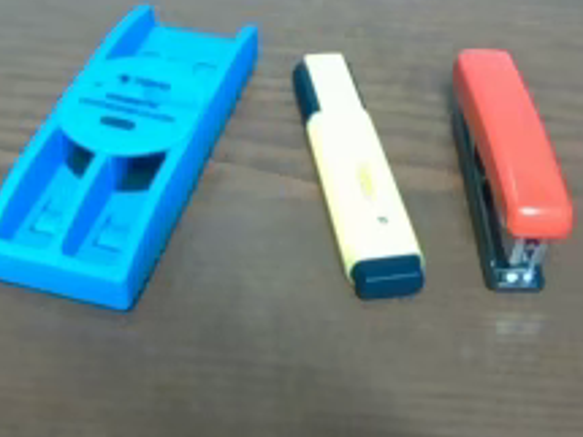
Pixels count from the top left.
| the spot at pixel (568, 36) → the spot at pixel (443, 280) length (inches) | 7 |
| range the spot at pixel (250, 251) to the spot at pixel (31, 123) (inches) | 4 |
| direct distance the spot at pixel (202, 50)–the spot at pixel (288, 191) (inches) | 3 |
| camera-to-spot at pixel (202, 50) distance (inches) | 14 |
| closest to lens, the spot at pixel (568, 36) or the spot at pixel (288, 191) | spot at pixel (288, 191) |
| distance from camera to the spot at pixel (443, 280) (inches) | 12 |
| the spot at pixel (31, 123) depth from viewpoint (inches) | 14 |
